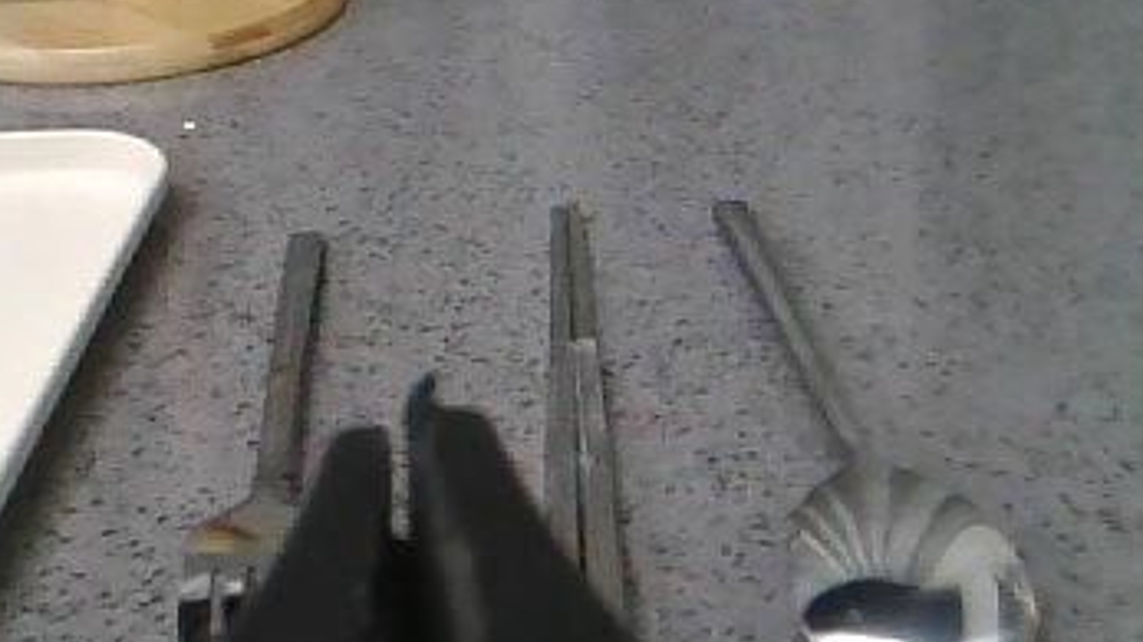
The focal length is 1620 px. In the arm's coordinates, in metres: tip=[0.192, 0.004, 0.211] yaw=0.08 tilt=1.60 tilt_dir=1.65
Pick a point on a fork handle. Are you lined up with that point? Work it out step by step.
Fork handle: at (278, 472)
Going straight down, the gripper lands: below the image
Gap right in the image: about -0.033 m
Gap up in the image: about 0.171 m
Image right, in the arm's axes = (cos(yaw), sin(yaw)) = (cos(0.08), sin(0.08)) = (0.997, 0.080)
Image up, in the arm's axes = (-sin(yaw), cos(yaw)) = (-0.080, 0.997)
Move = gap right * image right + gap up * image up = -0.033 * (0.997, 0.080) + 0.171 * (-0.080, 0.997) = (-0.047, 0.168) m
Target = tip + move = (0.192, 0.004) + (-0.047, 0.168) = (0.145, 0.172) m
Distance to move = sqrt((-0.047)^2 + 0.168^2) = 0.174 m
Lined up (within 0.02 m)? 0.174 >= 0.02, so no
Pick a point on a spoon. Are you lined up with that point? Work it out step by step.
Spoon: at (914, 597)
Going straight down, the gripper lands: below the image
Gap right in the image: about 0.069 m
Gap up in the image: about 0.113 m
Image right, in the arm's axes = (cos(yaw), sin(yaw)) = (cos(0.08), sin(0.08)) = (0.997, 0.080)
Image up, in the arm's axes = (-sin(yaw), cos(yaw)) = (-0.080, 0.997)
Move = gap right * image right + gap up * image up = 0.069 * (0.997, 0.080) + 0.113 * (-0.080, 0.997) = (0.060, 0.118) m
Target = tip + move = (0.192, 0.004) + (0.060, 0.118) = (0.252, 0.122) m
Distance to move = sqrt(0.060^2 + 0.118^2) = 0.132 m
Lined up (within 0.02 m)? 0.132 >= 0.02, so no
